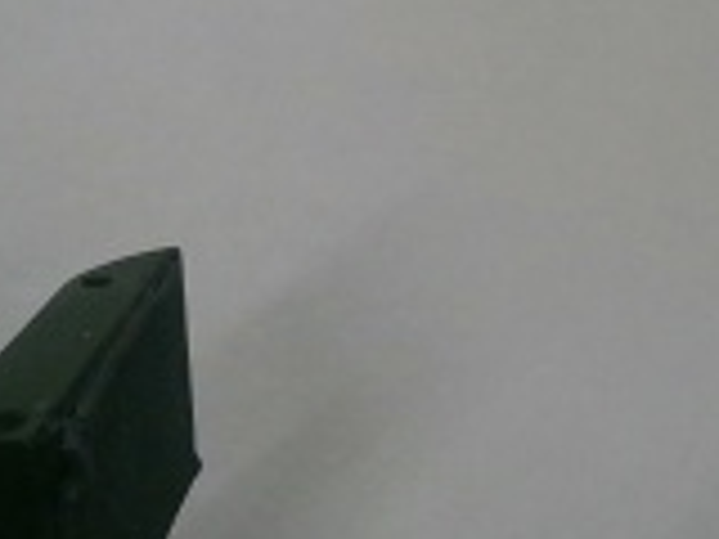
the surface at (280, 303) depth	6.6 inches
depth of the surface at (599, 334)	7.3 inches
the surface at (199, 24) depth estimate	7.6 inches
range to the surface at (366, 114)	7.6 inches
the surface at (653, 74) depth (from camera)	8.9 inches
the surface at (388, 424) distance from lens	6.4 inches
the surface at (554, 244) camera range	7.6 inches
